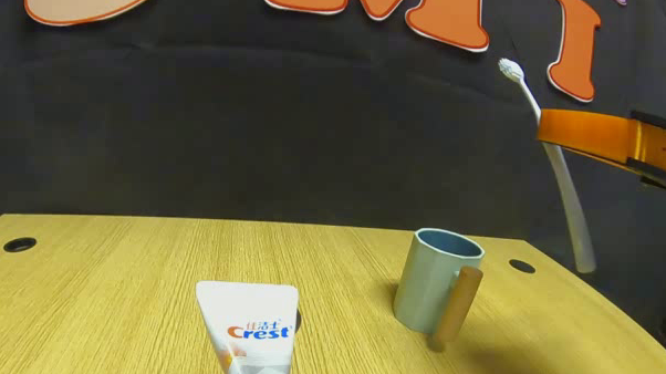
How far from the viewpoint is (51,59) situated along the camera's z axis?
1.351ft

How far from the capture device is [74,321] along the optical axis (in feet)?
0.853

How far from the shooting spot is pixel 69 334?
0.784 ft

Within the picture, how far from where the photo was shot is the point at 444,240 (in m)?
0.398

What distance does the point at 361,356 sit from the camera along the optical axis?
0.299 meters

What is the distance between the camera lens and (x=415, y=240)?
0.368 meters

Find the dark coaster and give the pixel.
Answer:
(297, 320)

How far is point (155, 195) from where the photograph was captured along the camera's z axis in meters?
0.548

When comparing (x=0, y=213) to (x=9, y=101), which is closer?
(x=9, y=101)

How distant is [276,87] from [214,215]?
0.267m

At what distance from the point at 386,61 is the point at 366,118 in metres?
0.117

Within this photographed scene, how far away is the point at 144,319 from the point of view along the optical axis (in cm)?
29.3

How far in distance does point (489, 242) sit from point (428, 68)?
413 mm

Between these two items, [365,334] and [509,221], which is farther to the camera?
[509,221]

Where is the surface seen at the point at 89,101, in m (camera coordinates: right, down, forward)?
(-0.370, -0.182, 0.459)

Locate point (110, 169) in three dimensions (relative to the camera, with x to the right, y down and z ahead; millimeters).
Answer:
(-363, -51, 509)

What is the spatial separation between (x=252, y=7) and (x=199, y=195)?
1.194 ft

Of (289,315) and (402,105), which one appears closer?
(289,315)
